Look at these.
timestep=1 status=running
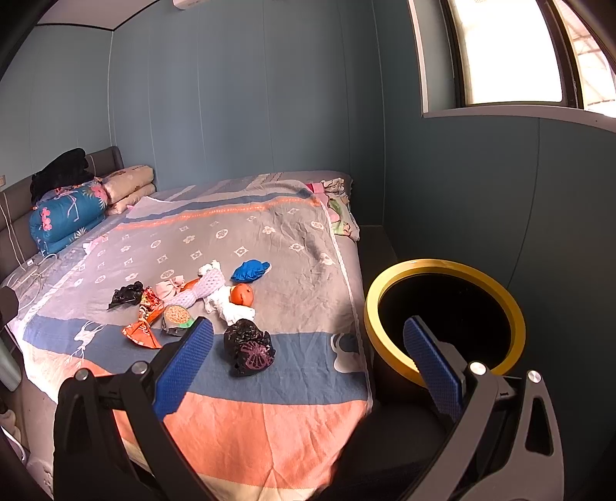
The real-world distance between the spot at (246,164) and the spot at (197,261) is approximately 54.3 in.
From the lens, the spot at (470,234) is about 22.1 in away.
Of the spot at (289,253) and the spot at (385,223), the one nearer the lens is the spot at (289,253).
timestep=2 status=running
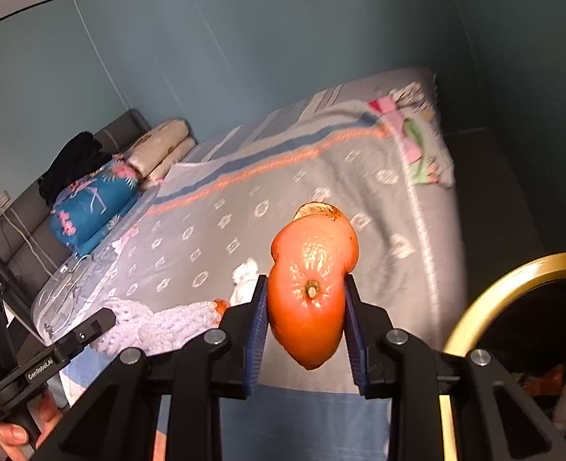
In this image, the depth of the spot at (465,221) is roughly 36.8 in.
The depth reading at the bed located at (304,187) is 26.0 in.
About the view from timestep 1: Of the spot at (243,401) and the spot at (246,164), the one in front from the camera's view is the spot at (243,401).
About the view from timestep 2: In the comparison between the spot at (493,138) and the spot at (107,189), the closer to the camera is the spot at (493,138).
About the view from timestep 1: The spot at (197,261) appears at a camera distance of 24.9 in.
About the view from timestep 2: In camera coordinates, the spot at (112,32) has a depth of 66.8 in.
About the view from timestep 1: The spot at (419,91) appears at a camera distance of 30.5 in.
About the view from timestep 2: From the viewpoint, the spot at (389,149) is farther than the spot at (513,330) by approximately 14.1 in.
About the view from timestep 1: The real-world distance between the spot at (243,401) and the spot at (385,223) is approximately 67.2 in.
